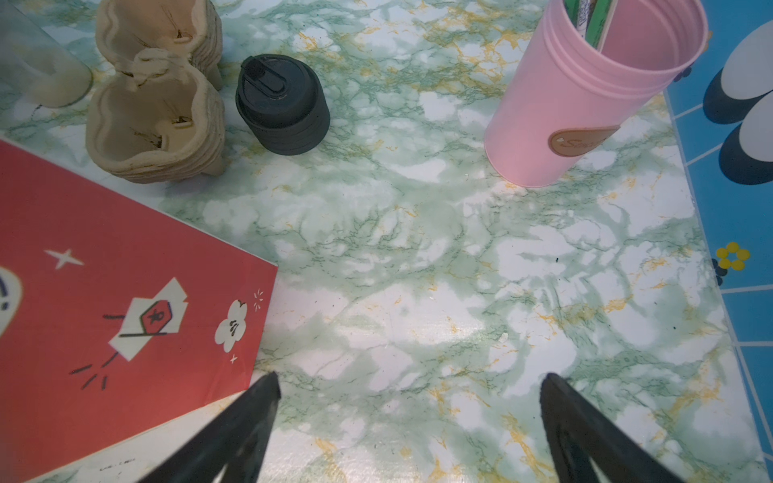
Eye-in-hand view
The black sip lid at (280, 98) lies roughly 28 cm from the fingertips.
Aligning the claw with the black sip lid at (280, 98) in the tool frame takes 12 cm to the left and 8 cm up.
